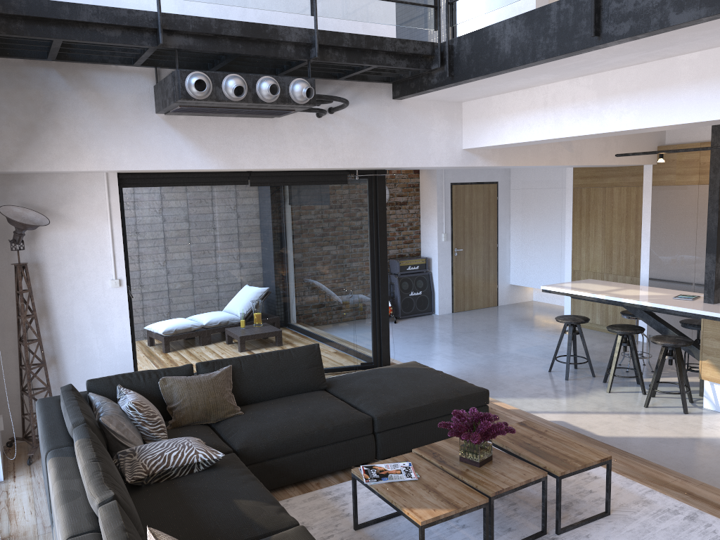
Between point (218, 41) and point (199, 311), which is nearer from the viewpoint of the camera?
point (218, 41)

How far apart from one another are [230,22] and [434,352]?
4885 millimetres

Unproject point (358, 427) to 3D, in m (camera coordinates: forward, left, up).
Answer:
(4.12, 0.01, -0.98)

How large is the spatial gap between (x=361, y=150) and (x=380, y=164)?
232 millimetres

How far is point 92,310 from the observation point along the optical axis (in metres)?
4.98

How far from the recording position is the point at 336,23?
576 centimetres

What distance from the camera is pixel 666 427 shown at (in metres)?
5.23

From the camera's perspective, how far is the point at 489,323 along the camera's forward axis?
31.0ft

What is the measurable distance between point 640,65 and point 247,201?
3.58 meters

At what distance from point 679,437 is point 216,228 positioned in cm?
446

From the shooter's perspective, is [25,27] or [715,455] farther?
[715,455]

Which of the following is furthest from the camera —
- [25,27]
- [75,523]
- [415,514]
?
[25,27]

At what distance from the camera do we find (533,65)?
14.1 feet

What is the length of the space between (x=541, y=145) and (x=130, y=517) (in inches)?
220

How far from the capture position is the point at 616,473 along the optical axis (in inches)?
157

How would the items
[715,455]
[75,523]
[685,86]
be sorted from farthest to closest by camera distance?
[715,455]
[685,86]
[75,523]

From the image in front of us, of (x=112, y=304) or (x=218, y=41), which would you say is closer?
(x=218, y=41)

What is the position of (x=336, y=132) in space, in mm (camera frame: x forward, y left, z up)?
(5441, 206, 1283)

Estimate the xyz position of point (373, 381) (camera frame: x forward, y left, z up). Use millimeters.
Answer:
(4849, -101, -792)

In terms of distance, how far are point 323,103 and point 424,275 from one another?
18.2 feet

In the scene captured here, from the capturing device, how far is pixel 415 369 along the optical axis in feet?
16.8

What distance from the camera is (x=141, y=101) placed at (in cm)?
462

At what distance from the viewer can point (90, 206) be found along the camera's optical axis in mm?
4887
